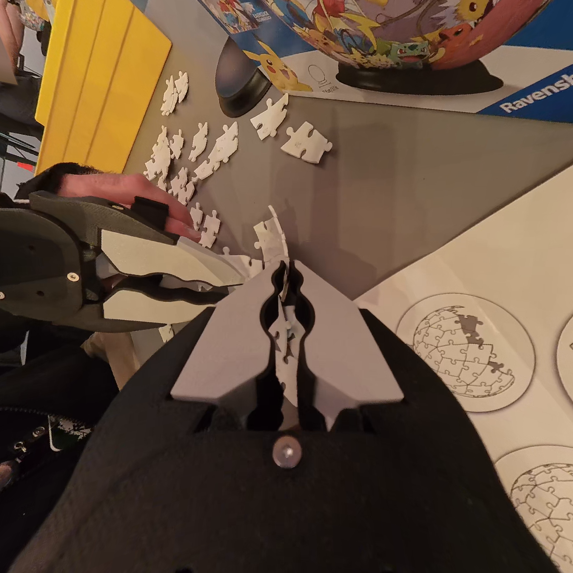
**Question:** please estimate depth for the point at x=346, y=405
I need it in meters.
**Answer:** Roughly 0.064 meters

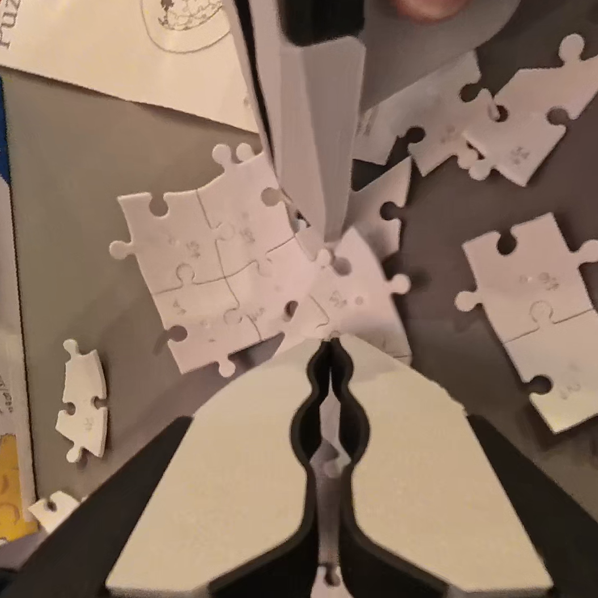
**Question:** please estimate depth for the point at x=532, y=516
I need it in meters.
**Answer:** Roughly 0.065 meters

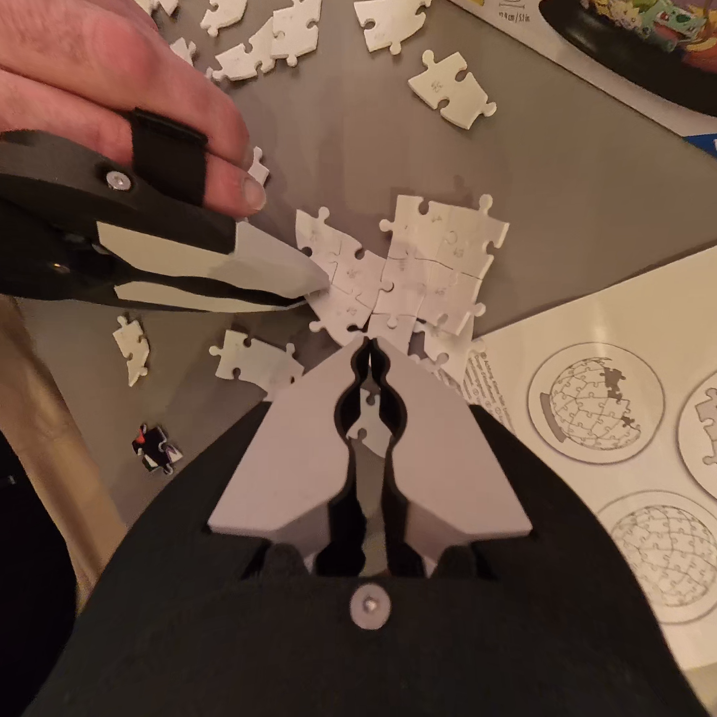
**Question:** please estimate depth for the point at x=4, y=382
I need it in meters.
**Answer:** Roughly 0.286 meters

